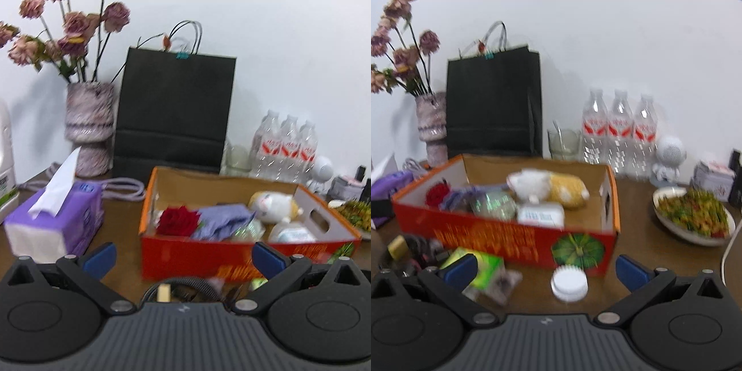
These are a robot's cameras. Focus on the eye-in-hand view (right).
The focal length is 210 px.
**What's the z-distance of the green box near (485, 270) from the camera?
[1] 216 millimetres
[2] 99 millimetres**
[1] 216 millimetres

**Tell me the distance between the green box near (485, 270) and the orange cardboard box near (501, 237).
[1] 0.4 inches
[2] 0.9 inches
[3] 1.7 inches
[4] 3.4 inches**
[3] 1.7 inches

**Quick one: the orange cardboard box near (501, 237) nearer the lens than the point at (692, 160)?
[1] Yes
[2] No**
[1] Yes

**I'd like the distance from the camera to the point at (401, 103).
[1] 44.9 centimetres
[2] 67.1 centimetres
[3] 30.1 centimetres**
[2] 67.1 centimetres

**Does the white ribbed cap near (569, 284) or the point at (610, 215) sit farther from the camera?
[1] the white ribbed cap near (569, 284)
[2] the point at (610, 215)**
[2] the point at (610, 215)

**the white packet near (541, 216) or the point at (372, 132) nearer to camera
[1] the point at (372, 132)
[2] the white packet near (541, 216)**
[2] the white packet near (541, 216)

